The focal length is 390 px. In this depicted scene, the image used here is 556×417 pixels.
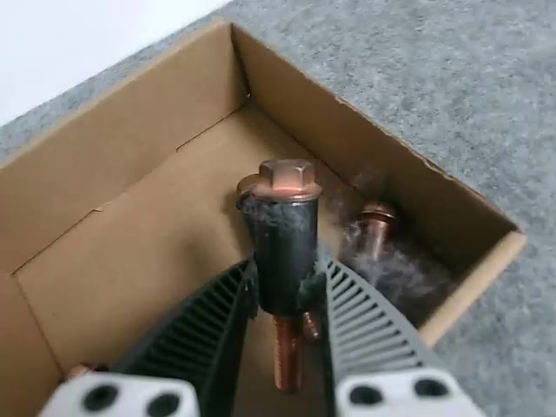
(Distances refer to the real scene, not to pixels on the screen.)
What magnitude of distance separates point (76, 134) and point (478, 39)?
9.00 inches

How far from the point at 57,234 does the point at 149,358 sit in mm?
138

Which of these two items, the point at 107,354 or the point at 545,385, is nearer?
the point at 545,385

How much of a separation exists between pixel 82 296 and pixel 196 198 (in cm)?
7.0

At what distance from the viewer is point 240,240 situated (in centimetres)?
18.6

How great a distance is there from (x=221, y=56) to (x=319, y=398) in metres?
0.160

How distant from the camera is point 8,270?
187 millimetres

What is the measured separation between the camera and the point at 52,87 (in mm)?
252

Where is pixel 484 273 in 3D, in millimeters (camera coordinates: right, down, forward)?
(60, 19, 115)

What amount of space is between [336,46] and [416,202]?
0.439ft

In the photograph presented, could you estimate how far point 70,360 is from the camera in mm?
168

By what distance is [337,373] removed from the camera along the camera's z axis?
0.254 ft

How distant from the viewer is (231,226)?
19.1cm

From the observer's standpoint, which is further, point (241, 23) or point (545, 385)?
point (241, 23)

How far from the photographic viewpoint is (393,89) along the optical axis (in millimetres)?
223

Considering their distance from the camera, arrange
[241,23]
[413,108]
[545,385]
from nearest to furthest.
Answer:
[545,385] → [413,108] → [241,23]

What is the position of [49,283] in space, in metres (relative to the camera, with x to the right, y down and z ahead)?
(-0.108, 0.035, 0.186)

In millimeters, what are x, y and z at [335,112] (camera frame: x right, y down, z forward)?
(24, -41, 167)

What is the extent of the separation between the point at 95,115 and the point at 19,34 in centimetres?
10.4

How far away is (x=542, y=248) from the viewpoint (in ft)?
0.557

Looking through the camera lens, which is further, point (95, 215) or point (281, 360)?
point (95, 215)

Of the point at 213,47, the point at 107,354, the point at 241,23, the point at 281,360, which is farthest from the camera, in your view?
the point at 241,23

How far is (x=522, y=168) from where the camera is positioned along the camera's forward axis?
190mm
